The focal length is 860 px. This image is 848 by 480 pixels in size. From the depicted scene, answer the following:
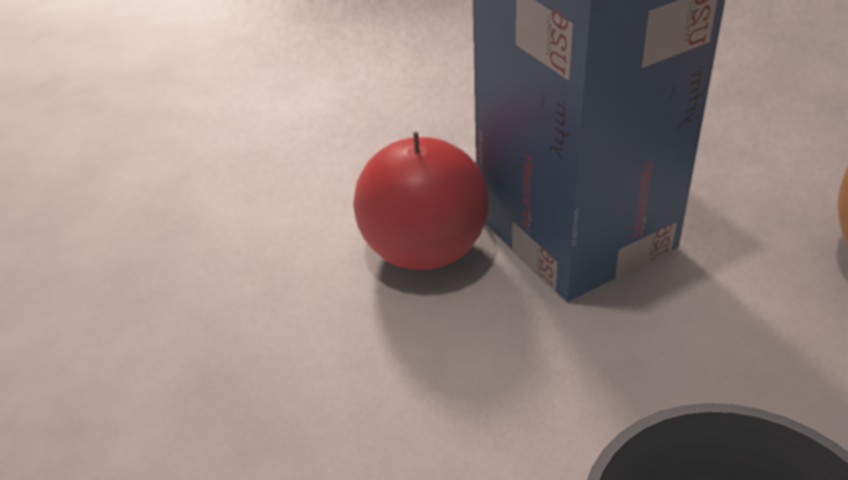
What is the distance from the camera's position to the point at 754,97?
0.505m

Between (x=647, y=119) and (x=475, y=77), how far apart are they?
0.081m

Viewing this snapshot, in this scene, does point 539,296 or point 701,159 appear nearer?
point 539,296

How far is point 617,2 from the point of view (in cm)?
29.8

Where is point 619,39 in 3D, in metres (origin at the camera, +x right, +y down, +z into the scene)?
(0.070, -0.072, 0.308)

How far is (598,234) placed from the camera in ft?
1.211

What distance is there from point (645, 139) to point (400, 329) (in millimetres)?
133

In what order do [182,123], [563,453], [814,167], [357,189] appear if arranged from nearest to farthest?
[563,453] → [357,189] → [814,167] → [182,123]

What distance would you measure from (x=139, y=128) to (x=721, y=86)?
35.2cm

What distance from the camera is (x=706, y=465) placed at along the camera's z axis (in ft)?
0.822

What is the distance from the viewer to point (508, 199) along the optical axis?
1.306 ft

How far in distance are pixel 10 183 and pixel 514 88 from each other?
299 millimetres

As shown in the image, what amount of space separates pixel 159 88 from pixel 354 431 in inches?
12.13

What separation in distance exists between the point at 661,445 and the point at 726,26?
0.409m

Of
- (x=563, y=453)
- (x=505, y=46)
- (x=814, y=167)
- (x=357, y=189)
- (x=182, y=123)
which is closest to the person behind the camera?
(x=563, y=453)

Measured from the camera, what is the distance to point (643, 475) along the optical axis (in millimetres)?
248

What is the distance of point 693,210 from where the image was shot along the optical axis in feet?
1.412

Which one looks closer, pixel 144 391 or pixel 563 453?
pixel 563 453

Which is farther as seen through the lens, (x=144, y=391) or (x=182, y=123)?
(x=182, y=123)

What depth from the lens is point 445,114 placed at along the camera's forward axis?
1.671 ft

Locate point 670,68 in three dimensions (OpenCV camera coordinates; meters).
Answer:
(0.096, -0.067, 0.332)

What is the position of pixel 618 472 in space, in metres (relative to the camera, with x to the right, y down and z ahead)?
(0.054, 0.064, 0.236)

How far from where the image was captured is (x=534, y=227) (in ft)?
1.267
